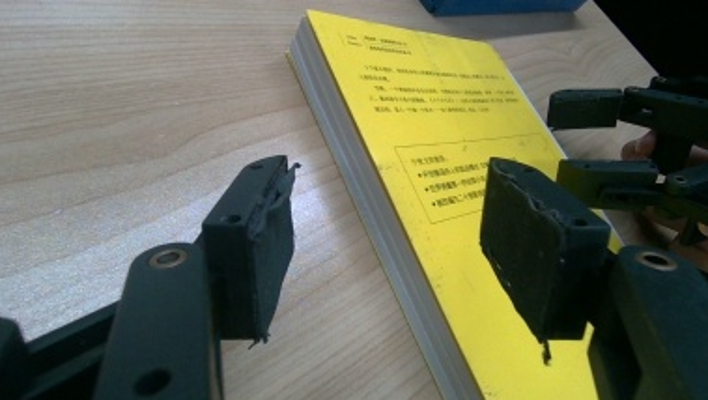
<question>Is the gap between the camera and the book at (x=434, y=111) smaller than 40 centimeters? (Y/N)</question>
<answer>Y</answer>
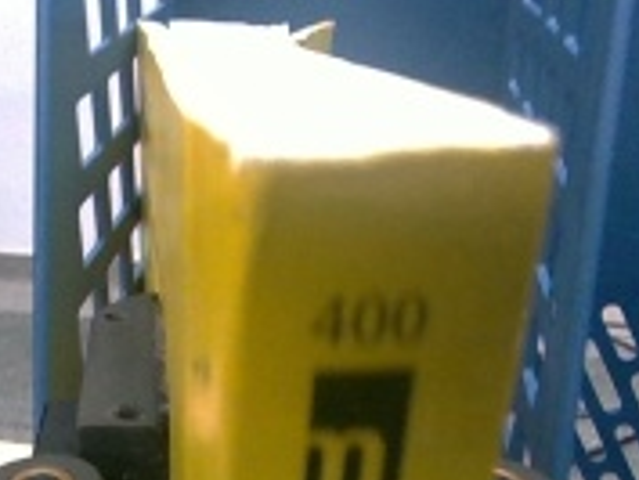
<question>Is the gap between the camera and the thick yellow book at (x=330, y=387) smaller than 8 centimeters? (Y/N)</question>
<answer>Y</answer>
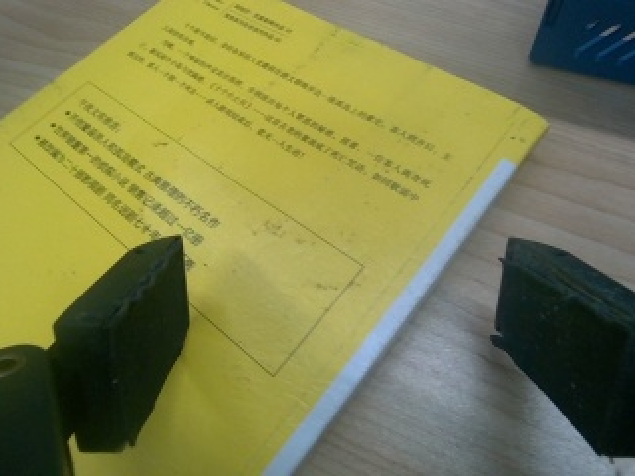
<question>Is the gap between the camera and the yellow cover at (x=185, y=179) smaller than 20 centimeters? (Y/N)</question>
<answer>Y</answer>
